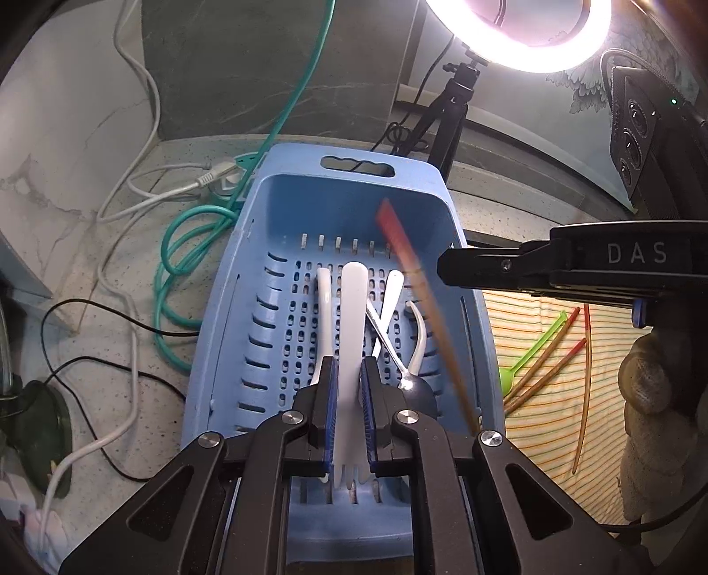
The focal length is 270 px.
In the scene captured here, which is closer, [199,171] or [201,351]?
[201,351]

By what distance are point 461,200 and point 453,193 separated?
0.018 metres

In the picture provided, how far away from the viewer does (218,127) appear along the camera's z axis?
31.0cm

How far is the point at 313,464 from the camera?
0.066m

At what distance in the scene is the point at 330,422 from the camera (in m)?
0.080

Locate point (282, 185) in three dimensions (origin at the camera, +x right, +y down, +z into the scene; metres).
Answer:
(-0.060, -0.098, 0.225)

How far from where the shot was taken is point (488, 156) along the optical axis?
34.7cm

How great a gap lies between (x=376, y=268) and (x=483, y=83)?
0.348 m

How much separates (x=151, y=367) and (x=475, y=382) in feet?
0.865

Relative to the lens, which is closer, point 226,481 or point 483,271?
point 226,481

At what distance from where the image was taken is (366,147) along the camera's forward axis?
1.121ft

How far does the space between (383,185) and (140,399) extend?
29.2cm

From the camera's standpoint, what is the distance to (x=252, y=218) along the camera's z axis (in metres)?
0.199

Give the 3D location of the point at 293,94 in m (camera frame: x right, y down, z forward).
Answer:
(-0.055, -0.194, 0.207)

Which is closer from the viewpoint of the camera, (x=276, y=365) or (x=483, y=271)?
(x=483, y=271)

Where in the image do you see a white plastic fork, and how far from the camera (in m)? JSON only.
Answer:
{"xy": [352, 309], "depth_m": 0.134}

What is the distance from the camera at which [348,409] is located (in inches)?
4.53

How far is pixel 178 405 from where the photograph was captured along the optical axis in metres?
0.181
